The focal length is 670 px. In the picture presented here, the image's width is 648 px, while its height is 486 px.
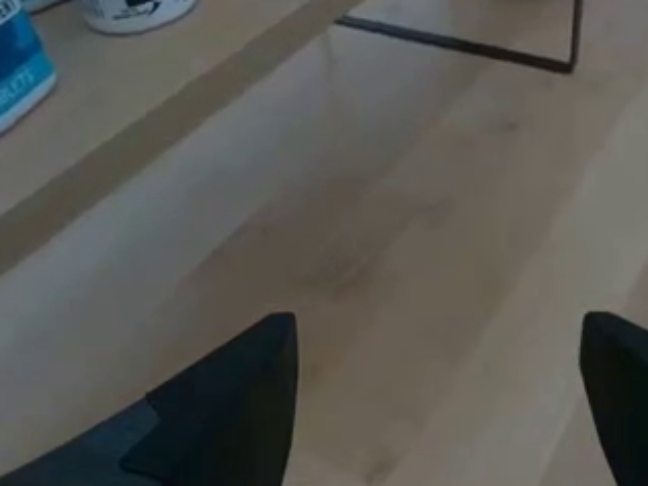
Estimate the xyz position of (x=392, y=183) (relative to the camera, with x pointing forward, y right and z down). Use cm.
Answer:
(35.3, 3.7, -3.2)

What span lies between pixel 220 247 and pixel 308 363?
9.1 centimetres

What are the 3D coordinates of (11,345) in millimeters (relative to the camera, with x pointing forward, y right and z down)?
(317, -142, 47)

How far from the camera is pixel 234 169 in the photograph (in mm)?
386

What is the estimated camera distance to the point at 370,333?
0.28 meters

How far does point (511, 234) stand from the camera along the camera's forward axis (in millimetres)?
312

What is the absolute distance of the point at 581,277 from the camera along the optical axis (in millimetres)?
285

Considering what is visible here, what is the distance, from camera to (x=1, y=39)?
156 millimetres

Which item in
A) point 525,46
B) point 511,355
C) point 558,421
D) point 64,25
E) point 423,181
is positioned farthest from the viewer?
point 525,46

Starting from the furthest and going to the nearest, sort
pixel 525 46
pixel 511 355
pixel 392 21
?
pixel 392 21 → pixel 525 46 → pixel 511 355

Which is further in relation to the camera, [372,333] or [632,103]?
[632,103]

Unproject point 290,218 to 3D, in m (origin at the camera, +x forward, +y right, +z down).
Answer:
(0.348, -0.017, -0.013)

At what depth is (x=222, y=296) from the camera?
0.32 metres

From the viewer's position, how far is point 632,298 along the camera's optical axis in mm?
272

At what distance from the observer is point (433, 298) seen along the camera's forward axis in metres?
0.29

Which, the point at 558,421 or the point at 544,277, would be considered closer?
the point at 558,421

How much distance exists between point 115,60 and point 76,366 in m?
0.17

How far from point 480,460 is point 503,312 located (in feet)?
0.23

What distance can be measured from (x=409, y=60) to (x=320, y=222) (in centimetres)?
16.1

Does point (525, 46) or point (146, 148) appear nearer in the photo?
point (146, 148)

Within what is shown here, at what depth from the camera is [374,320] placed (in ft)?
0.95

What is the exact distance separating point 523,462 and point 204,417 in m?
0.19

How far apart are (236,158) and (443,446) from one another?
0.714 feet
